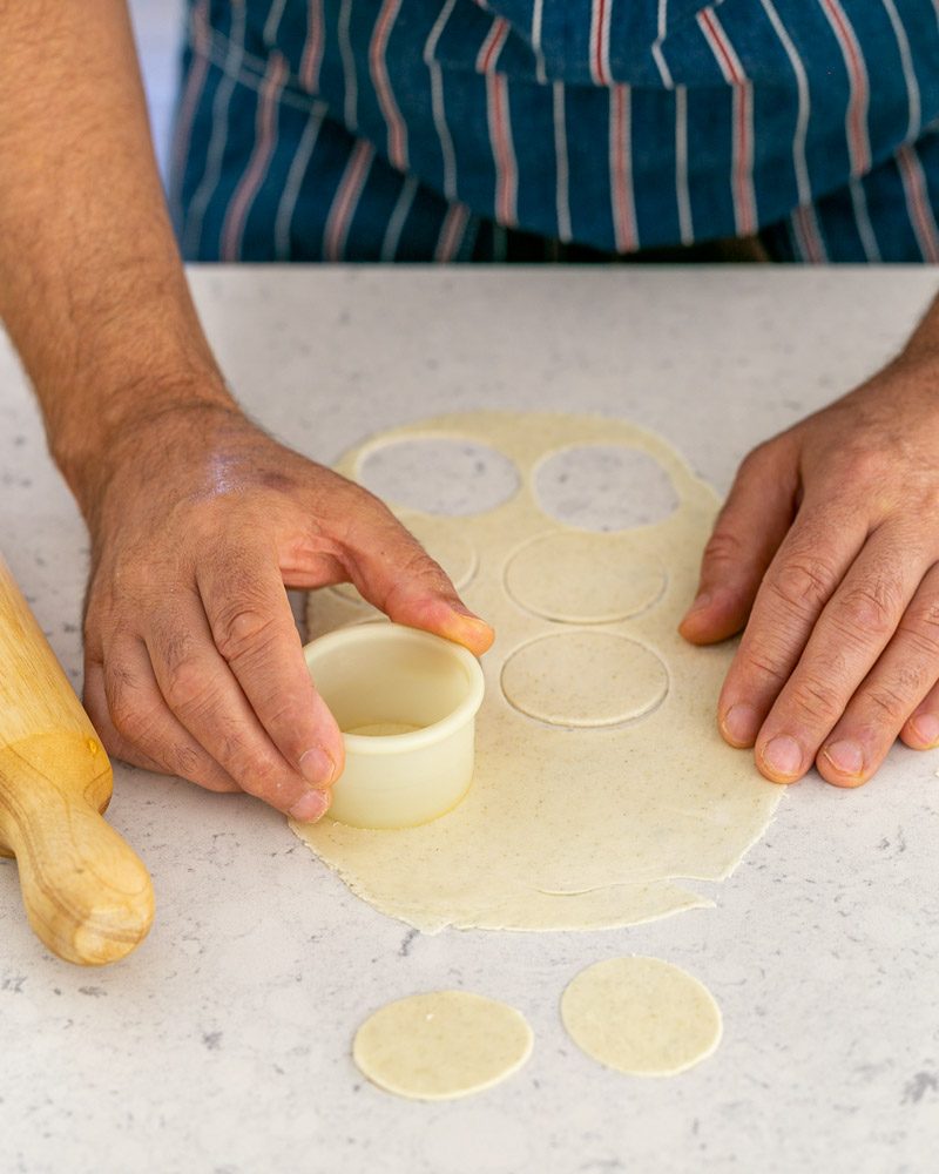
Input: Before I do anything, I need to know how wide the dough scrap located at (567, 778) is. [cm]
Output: I'd put it at 22.3 cm.
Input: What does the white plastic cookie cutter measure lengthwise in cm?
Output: Somewhere around 9.2 cm.
